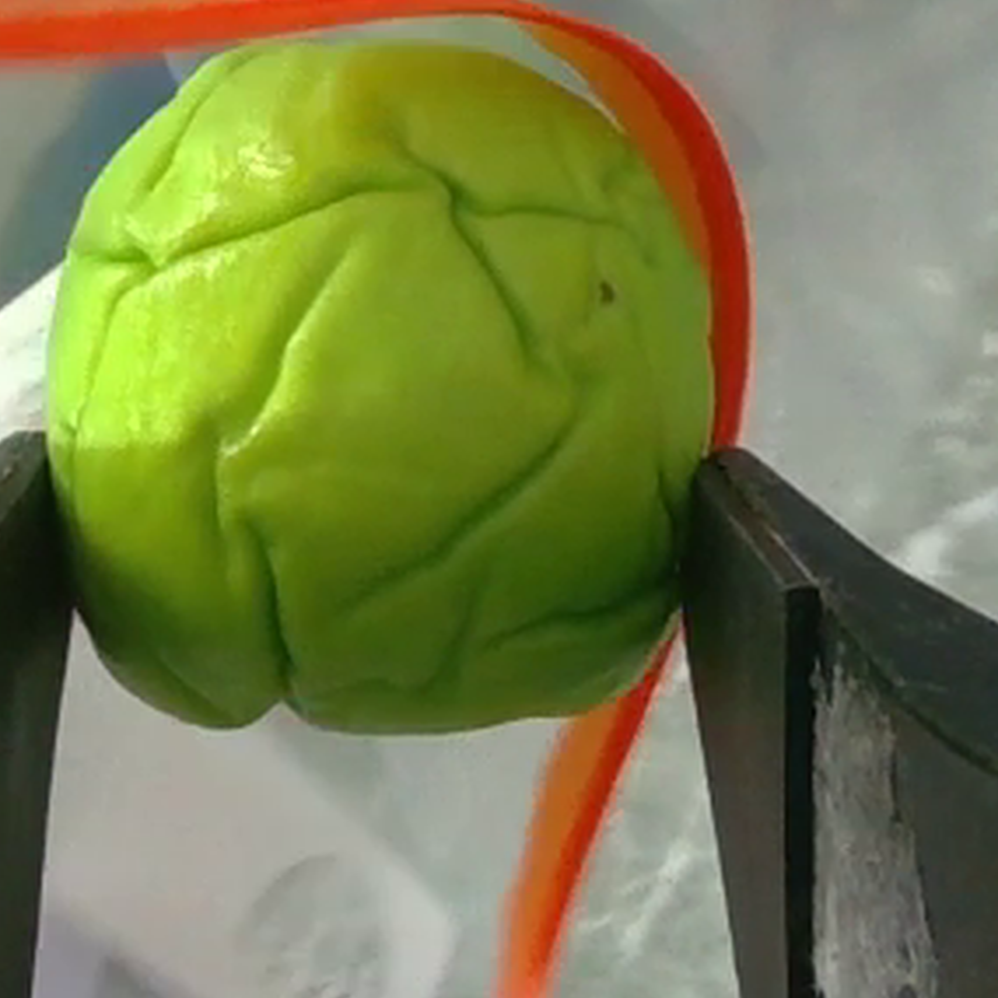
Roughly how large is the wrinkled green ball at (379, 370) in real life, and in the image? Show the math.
True size ≈ 5.9 cm
Opposite edges: (379, 43), (379, 730)
Apparent size = 730 − 43 = 687 px
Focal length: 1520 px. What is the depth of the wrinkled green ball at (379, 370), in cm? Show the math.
Distance from the camera = focal length × true size ÷ apparent size = 1520 × 5.9 ÷ 687 = 13.1 cm
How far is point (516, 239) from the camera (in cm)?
12.6
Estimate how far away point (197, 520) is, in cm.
12.4
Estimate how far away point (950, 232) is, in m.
0.442
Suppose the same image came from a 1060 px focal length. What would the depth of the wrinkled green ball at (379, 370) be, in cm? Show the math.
Distance from the camera = focal length × true size ÷ apparent size = 1060 × 5.9 ÷ 687 = 9.1 cm
